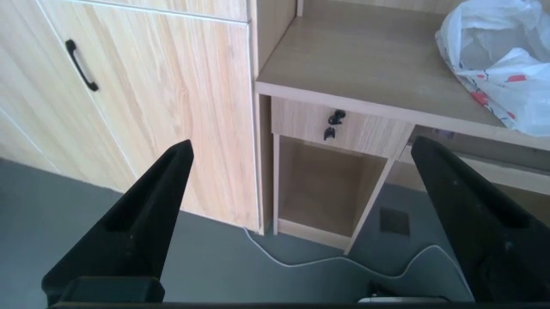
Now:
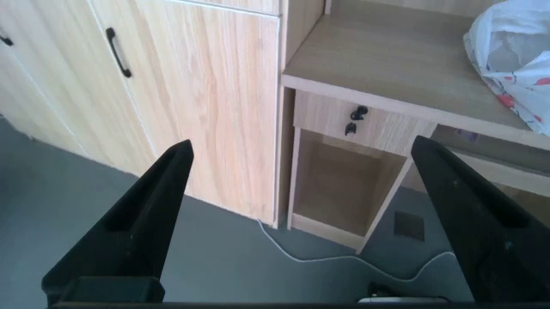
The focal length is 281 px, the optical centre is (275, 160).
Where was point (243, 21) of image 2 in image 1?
[211, 29]
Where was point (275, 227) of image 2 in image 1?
[261, 234]
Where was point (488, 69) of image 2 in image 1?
[461, 68]
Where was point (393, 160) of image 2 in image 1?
[374, 161]
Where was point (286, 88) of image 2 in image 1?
[261, 96]
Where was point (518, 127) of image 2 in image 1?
[493, 124]
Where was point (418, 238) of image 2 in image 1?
[404, 232]
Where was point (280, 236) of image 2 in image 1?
[267, 242]
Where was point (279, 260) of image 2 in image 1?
[268, 267]
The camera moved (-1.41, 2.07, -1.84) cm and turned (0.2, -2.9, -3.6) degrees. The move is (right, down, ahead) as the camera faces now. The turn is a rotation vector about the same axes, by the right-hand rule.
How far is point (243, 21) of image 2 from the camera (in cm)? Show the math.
Match in image 1: (211, 29)
Lens distortion: small
With the camera's turn undone = (211, 29) rotated by (-0.2, 2.9, 3.6) degrees = (234, 28)
Parallax in x = 234 - 243 = -9 px, too small to triangulate
Depth ≈ 51.2 cm
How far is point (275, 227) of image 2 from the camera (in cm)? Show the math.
Match in image 1: (261, 234)
Lens distortion: small
With the camera's turn undone = (261, 234) rotated by (-0.2, 2.9, 3.6) degrees = (271, 234)
Parallax in y = 234 - 227 = 7 px, too small to triangulate
Depth ≈ 105.8 cm
